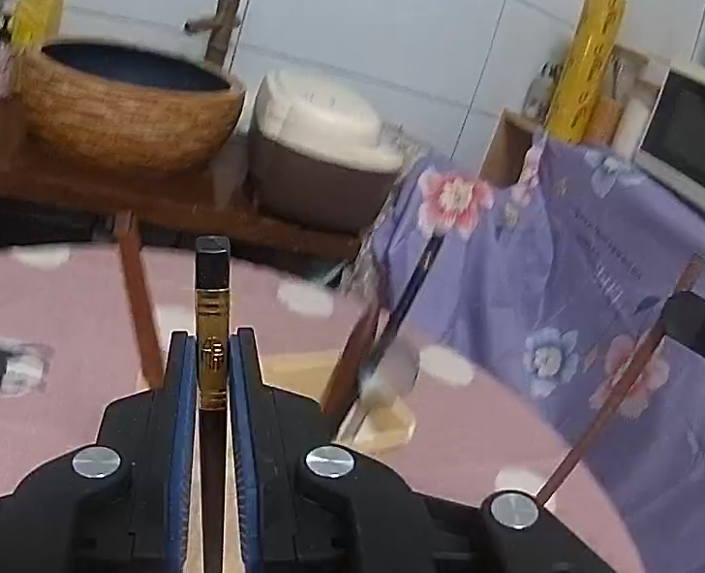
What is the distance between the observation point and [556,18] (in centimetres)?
135.0

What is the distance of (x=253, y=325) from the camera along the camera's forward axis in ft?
2.089

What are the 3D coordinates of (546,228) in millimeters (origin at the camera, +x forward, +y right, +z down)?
(1185, 406, -107)

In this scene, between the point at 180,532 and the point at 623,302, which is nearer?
the point at 180,532

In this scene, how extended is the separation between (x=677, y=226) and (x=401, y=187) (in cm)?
51.2

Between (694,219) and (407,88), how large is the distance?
722 mm

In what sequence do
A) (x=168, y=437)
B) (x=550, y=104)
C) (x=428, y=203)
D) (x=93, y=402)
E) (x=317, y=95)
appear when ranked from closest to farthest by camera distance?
1. (x=168, y=437)
2. (x=93, y=402)
3. (x=317, y=95)
4. (x=428, y=203)
5. (x=550, y=104)

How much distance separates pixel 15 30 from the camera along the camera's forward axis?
922 millimetres

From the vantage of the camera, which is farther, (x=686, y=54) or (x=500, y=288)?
(x=686, y=54)

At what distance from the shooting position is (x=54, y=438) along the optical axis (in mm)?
401

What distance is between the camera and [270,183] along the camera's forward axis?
2.857 feet

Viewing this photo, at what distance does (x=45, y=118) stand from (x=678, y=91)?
118.0 centimetres

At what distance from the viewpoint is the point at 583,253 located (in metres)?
1.133

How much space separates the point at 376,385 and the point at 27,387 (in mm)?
288

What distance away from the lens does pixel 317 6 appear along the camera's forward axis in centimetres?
116.8

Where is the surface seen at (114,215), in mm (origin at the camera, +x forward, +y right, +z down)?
(802, -340, -98)

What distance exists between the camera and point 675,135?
1.052 metres

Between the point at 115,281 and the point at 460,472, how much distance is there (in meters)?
0.408

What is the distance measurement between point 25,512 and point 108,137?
2.677 ft

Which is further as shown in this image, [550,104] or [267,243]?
[550,104]

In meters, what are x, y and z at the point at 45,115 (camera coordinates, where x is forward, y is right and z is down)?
(0.773, -0.452, -0.250)

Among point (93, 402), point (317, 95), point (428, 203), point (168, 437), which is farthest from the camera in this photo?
point (428, 203)

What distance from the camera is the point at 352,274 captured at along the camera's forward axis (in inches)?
38.24
